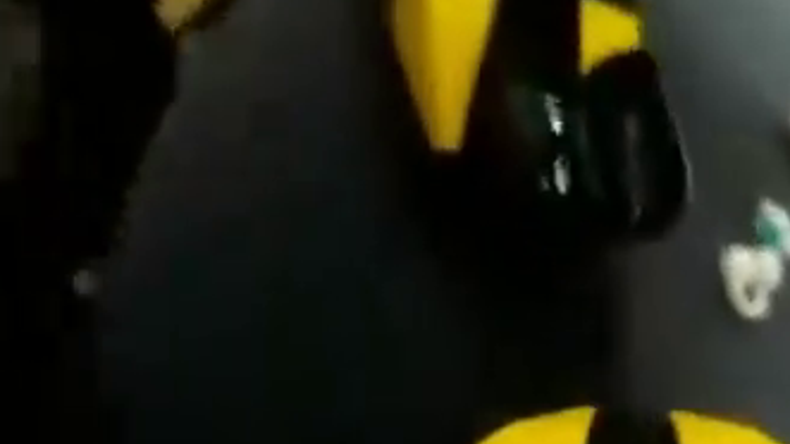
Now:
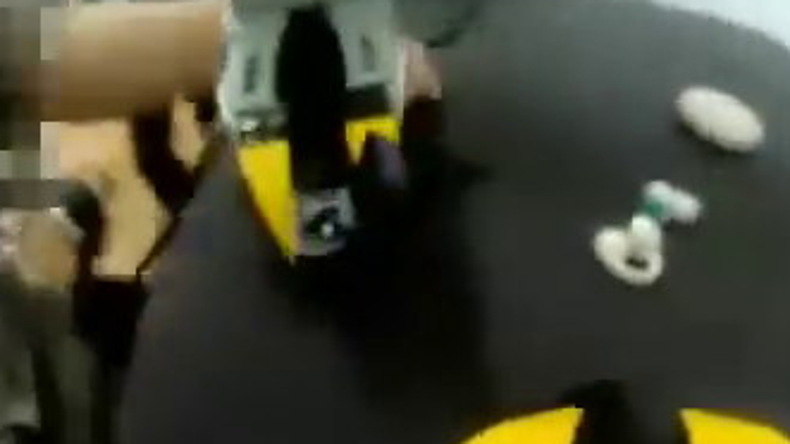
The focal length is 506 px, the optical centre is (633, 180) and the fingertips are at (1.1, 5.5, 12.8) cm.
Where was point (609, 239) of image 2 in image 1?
[739, 260]
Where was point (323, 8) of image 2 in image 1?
out of view
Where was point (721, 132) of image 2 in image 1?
out of view
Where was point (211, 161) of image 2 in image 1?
out of view
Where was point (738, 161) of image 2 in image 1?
out of view
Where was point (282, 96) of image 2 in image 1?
out of view
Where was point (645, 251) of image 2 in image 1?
[760, 286]
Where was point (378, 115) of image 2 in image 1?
[622, 8]
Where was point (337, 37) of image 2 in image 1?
out of view
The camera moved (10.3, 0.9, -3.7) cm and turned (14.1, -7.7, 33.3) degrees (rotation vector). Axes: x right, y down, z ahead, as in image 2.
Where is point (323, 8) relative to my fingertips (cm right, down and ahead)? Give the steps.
In image 1: out of view, so can't triangulate
Depth ~ 20.0 cm
Right of the camera ~ -14.9 cm
Down from the camera ~ -8.3 cm
Offset = (right, down, depth) - fingertips = (-14.9, -8.3, 20.0) - (1.1, 5.5, 12.8) = (-16.0, -13.8, 7.2) cm
Is that point where the fingertips would close? no
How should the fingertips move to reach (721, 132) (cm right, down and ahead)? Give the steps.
In image 1: out of view, so can't triangulate
Depth ~ 32.7 cm
Right of the camera = (x - centre x) * depth / focal length = (721 - 633) * 32.7 / 506 = 5.7 cm
Down from the camera = (y - centre y) * depth / focal length = (132 - 180) * 32.7 / 506 = -3.1 cm
Offset = (right, down, depth) - fingertips = (5.7, -3.1, 32.7) - (1.1, 5.5, 12.8) = (4.6, -8.6, 19.9) cm
Is that point where the fingertips would close? no
